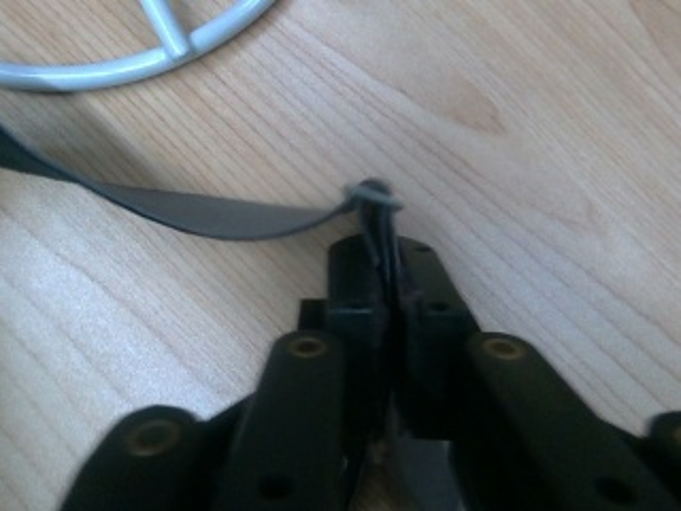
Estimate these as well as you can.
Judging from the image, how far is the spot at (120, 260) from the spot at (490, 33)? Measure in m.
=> 0.109
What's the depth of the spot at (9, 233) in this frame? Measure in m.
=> 0.107
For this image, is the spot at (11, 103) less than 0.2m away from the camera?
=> yep
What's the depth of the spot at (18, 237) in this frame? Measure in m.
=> 0.108
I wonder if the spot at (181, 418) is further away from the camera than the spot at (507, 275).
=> nope
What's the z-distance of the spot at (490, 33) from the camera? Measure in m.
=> 0.120
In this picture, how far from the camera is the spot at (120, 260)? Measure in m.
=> 0.109
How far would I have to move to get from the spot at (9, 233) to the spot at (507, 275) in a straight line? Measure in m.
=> 0.121
